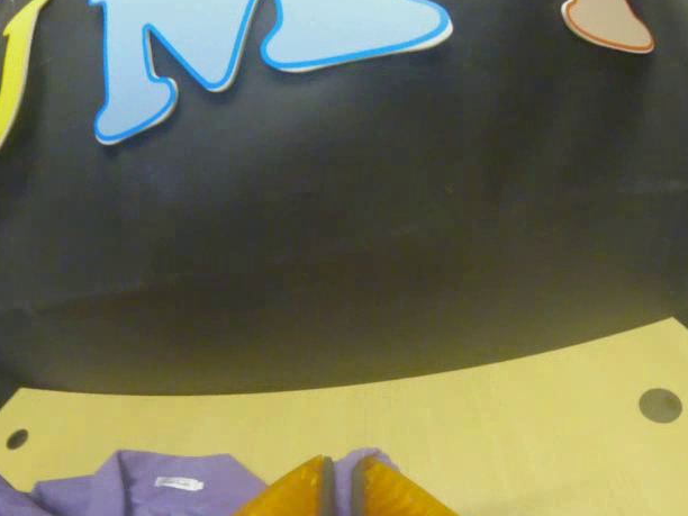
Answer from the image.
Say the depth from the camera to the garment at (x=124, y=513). 21.1 cm.
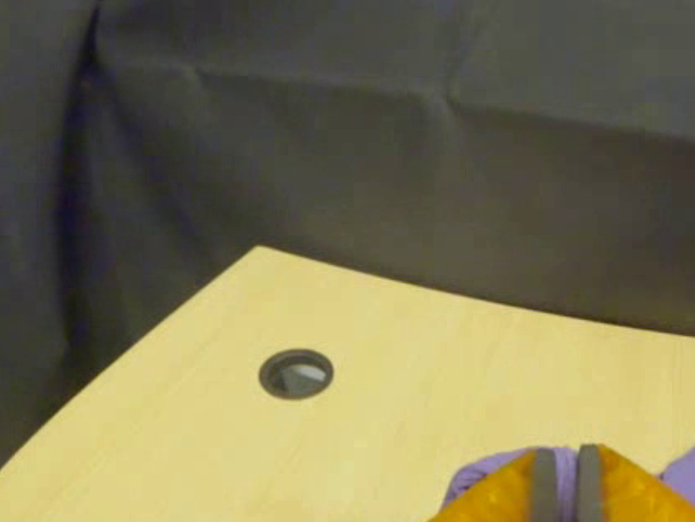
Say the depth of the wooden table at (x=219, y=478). 34.7 cm.
